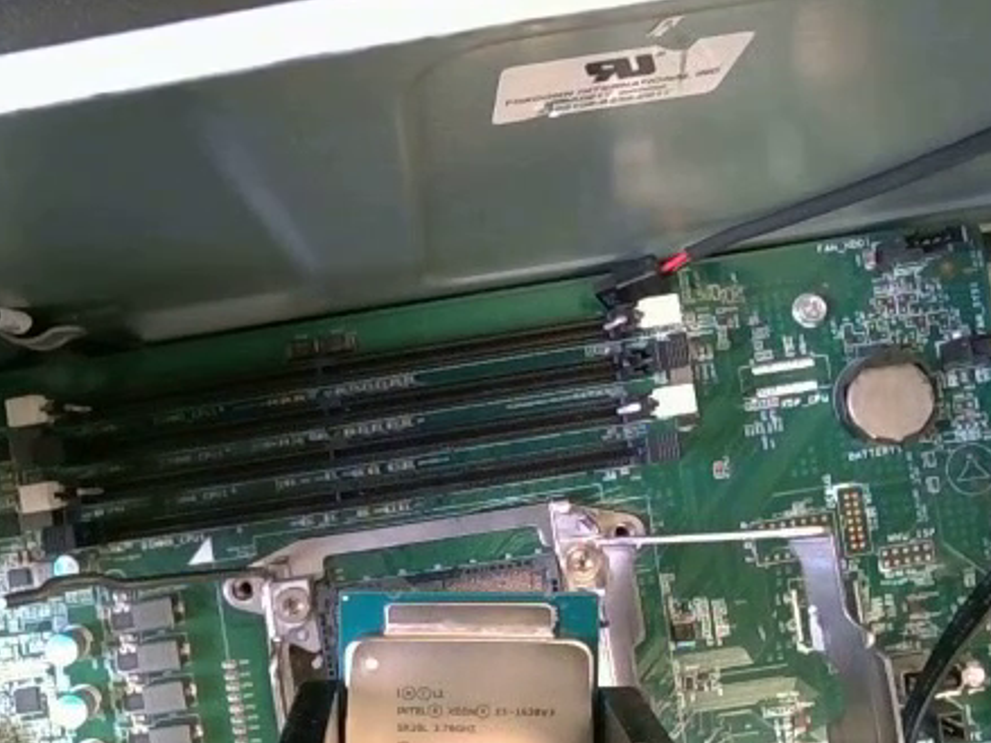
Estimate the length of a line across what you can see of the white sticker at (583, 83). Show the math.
Actual span ~ 3.0 cm
Endpoints: (498, 96), (735, 61)
Span in pixels = sqrt((735 - 498)**2 + (96 - 61)**2) = 240 px
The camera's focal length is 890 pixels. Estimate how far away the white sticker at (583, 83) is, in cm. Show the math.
Distance = focal length * actual span / span in pixels = 890 * 3.0 / 240 = 11.1 cm
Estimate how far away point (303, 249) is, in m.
0.168
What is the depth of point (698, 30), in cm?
10.1
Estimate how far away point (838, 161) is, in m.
0.160
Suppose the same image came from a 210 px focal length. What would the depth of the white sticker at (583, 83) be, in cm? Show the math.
Distance = focal length * actual span / span in pixels = 210 * 3.0 / 240 = 2.6 cm
